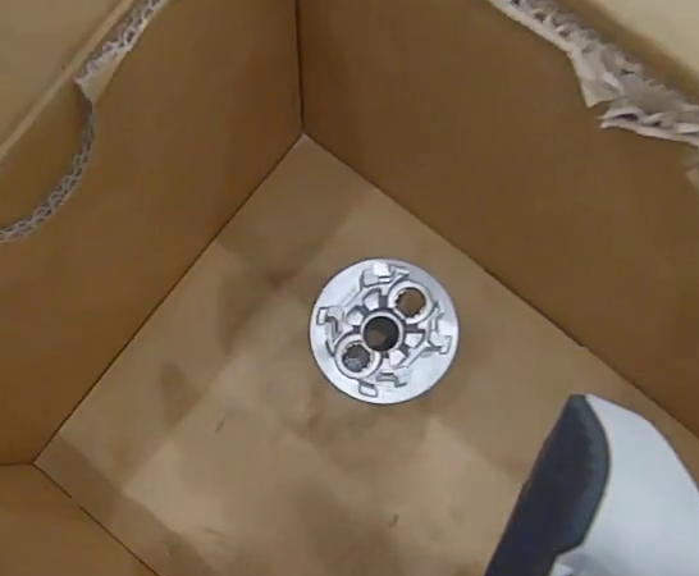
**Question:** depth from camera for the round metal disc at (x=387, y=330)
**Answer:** Looks like 31.7 centimetres.

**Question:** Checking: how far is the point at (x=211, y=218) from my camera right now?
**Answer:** 32.6 centimetres from the camera.

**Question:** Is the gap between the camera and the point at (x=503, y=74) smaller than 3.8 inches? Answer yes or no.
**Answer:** No

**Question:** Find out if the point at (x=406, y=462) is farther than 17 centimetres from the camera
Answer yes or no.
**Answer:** Yes

